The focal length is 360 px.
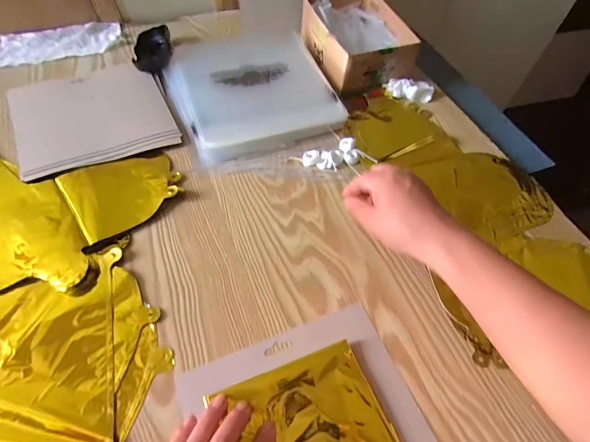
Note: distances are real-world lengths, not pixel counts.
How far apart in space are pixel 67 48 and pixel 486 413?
783 millimetres

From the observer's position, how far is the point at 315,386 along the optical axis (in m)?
0.327

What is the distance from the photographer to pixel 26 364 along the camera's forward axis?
326 mm

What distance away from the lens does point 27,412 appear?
0.998 feet

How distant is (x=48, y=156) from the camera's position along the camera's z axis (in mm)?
471

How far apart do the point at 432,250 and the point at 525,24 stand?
4.863 feet

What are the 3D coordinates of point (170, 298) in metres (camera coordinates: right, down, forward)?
(-0.128, 0.080, 0.373)

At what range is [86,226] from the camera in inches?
16.14

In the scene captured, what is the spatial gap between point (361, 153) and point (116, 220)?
31.9 centimetres

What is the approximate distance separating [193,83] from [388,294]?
412mm

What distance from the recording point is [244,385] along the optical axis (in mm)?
322

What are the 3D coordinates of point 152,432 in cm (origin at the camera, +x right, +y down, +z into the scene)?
(-12.0, 17.9, 30.7)

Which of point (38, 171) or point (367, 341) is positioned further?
point (38, 171)

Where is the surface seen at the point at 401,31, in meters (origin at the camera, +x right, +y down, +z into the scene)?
(0.168, -0.299, 0.571)

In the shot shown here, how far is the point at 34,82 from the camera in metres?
0.567

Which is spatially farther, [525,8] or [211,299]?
[525,8]

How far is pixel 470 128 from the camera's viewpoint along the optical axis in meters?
0.536

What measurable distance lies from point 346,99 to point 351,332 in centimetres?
36.7

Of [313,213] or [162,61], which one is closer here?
[313,213]

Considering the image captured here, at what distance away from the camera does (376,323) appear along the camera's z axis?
1.204ft

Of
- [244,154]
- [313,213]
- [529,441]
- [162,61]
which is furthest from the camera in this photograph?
[162,61]

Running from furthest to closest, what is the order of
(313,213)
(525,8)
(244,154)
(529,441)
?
1. (525,8)
2. (244,154)
3. (313,213)
4. (529,441)

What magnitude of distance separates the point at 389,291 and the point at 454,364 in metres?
0.091
